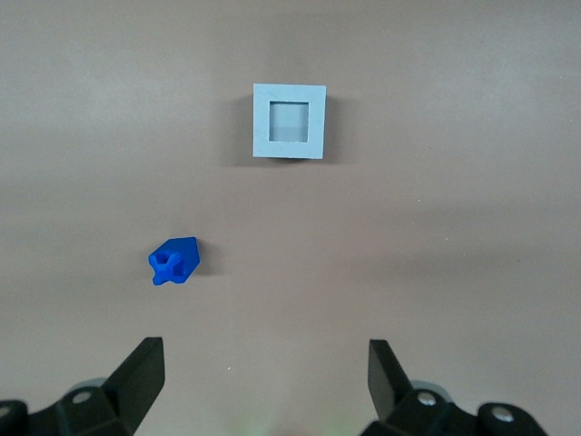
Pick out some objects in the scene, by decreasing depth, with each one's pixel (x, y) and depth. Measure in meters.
1. blue plastic block: [176, 259]; 0.484 m
2. blue plastic block: [289, 120]; 0.451 m

